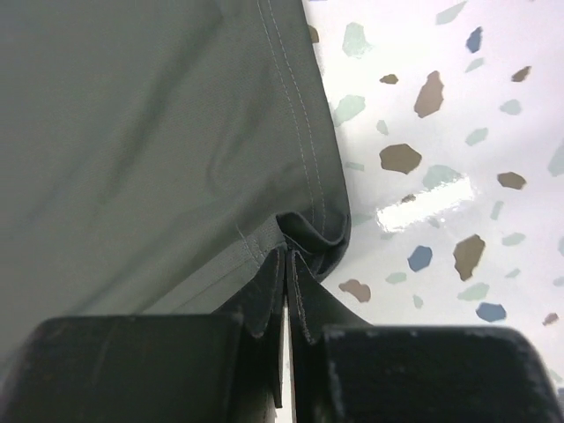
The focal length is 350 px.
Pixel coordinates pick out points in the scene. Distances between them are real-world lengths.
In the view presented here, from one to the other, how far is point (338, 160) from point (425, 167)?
4.6cm

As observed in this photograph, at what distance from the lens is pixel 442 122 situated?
17.7 centimetres

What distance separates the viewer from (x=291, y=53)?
181 mm

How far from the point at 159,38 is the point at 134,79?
28 mm

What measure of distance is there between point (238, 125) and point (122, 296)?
14.3 cm

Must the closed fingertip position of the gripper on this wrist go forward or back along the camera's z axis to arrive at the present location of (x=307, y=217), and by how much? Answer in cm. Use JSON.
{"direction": "forward", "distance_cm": 4.8}

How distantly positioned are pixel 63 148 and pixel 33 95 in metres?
0.036

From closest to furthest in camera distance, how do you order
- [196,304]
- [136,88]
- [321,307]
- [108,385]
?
[108,385]
[321,307]
[136,88]
[196,304]

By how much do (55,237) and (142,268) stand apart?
0.219 ft

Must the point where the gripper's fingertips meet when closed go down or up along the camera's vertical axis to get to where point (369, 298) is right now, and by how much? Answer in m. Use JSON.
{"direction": "down", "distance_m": 0.030}

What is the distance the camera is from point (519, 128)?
0.563 ft

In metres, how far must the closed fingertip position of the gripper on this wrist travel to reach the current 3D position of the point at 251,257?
0.065

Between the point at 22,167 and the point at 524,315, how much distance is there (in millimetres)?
321

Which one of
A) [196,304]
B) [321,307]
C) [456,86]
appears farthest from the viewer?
[196,304]

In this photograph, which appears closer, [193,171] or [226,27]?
[226,27]

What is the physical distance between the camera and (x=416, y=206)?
0.189 m

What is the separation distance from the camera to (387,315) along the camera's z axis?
20.7 centimetres

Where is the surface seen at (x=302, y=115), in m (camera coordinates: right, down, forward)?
(0.007, -0.055, 0.188)

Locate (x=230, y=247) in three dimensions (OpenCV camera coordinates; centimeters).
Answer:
(-3.6, 1.9, 21.4)

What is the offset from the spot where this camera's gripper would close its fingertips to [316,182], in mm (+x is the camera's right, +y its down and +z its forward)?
(17, -37, 45)

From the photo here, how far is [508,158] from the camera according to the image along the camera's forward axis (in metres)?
0.176

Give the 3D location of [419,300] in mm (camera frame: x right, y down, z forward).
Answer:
(76, 49, 201)

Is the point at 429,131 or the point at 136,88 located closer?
the point at 429,131

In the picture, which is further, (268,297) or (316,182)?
(316,182)

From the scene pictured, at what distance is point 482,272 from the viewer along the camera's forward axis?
7.53 inches

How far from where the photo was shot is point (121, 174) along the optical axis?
8.42 inches

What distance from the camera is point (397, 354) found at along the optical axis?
1.24 inches
